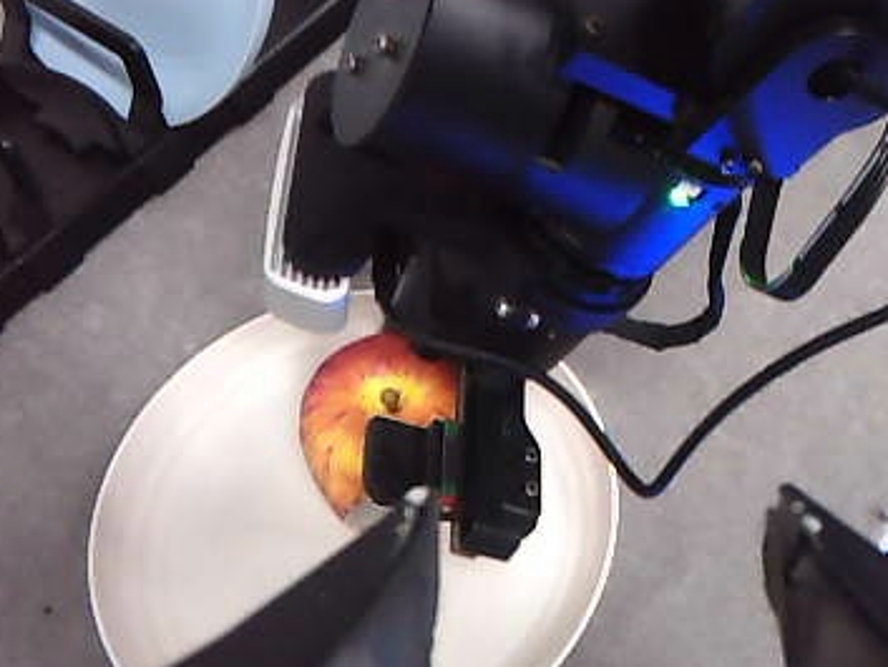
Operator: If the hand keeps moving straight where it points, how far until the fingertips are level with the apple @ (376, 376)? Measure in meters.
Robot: About 0.327 metres, forward only.
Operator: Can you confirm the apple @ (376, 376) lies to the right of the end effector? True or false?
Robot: False.
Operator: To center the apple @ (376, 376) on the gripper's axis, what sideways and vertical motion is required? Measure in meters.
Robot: The gripper should go 0.096 metres left and 0.126 metres down.
